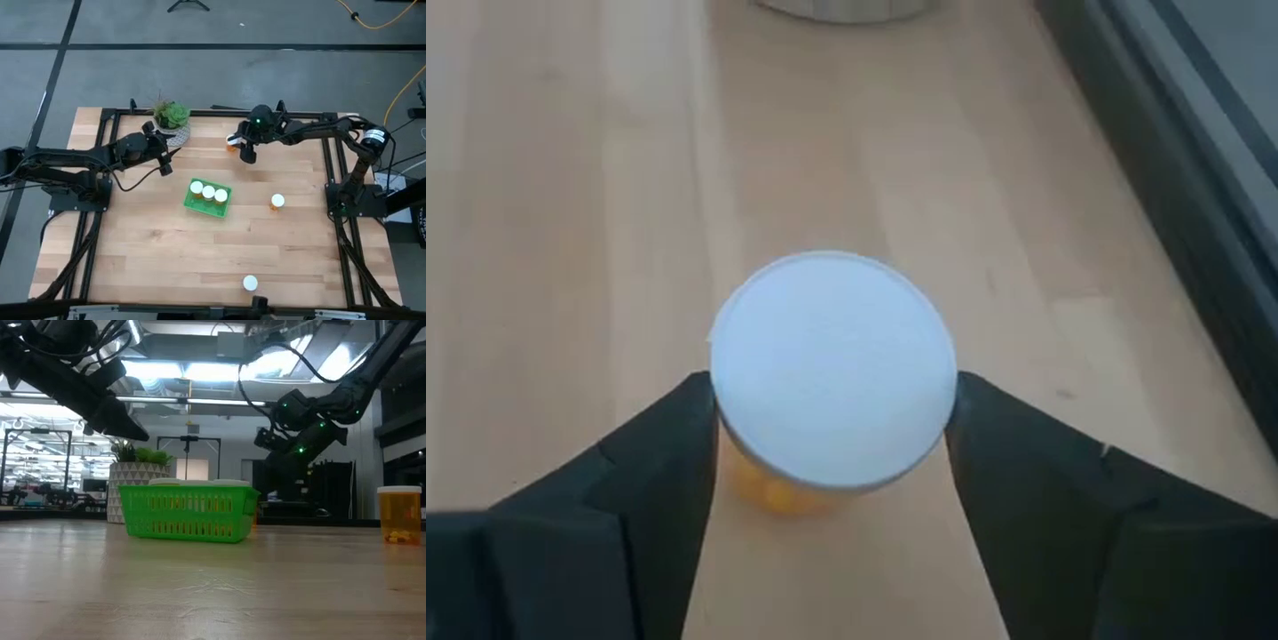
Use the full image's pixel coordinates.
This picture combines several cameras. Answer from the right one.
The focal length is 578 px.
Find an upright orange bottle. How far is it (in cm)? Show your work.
Pixel: (828, 370)
Edges: (806, 253), (864, 494)
Apparent size = √((864 - 806)² + (494 - 253)²) = 248 px
Real size ≈ 4.7 cm
Depth = focal length · real size / apparent size = 578 · 4.7 / 248 = 11.0 cm
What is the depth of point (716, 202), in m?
0.199
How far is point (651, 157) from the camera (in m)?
0.206
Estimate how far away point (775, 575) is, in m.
0.150
